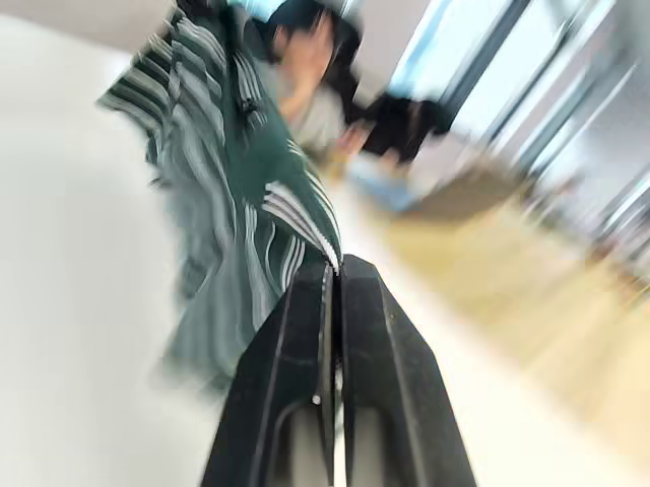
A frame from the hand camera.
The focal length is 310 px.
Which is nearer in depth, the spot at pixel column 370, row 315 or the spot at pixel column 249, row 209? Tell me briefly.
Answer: The spot at pixel column 370, row 315 is the nearer one.
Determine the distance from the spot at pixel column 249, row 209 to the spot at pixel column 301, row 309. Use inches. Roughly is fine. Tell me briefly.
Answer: Straight line: 4 inches.
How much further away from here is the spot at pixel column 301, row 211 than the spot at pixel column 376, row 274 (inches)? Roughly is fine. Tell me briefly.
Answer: by 1 inch
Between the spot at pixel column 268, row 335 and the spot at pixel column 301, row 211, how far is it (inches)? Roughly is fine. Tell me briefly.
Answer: About 2 inches.
